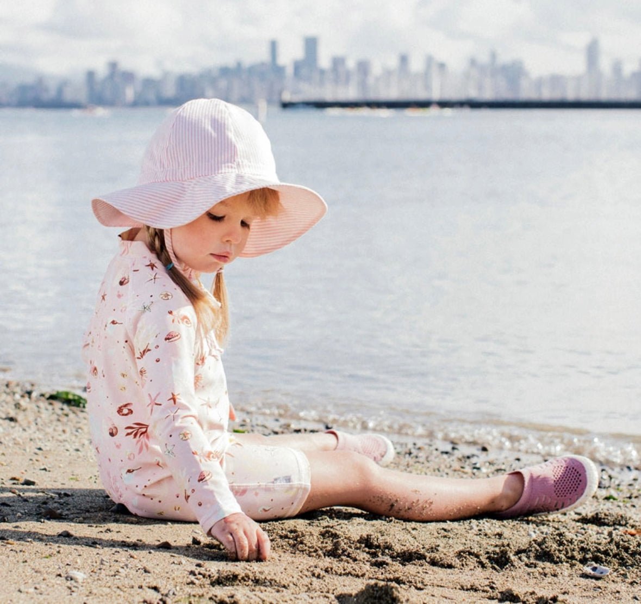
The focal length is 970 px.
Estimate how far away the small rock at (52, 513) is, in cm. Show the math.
Opposite edges: (42, 512), (62, 517)
Physical size ≈ 7.1 cm
Size in the image = √((62 − 42)² + (517 − 512)²) = 21 px
Distance from the camera = focal length × physical size ÷ size in the image = 970 × 7.1 ÷ 21 = 328.0 cm
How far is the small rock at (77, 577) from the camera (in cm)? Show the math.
Opposite edges: (66, 574), (85, 579)
Physical size ≈ 5.1 cm
Size in the image = √((85 − 66)² + (579 − 574)²) = 20 px
Distance from the camera = focal length × physical size ÷ size in the image = 970 × 5.1 ÷ 20 = 247.3 cm
